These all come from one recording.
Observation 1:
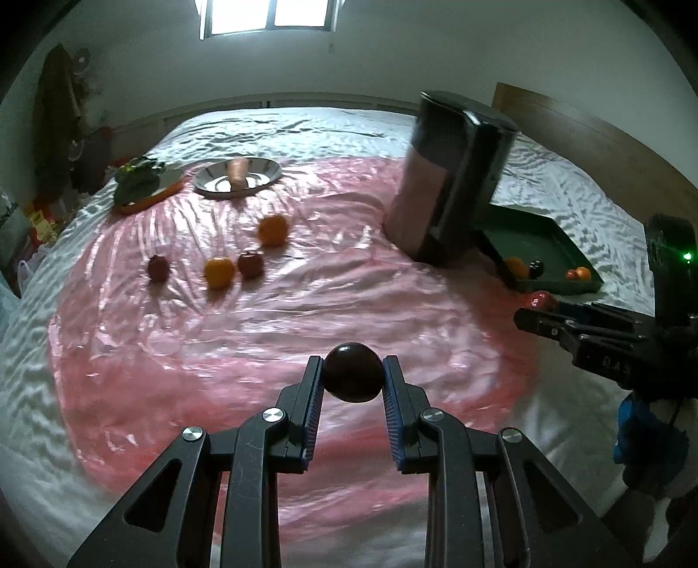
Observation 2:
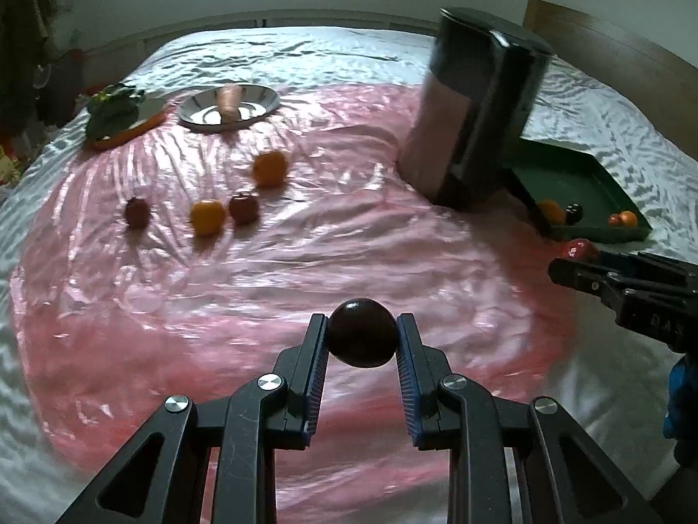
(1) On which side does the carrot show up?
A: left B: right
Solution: A
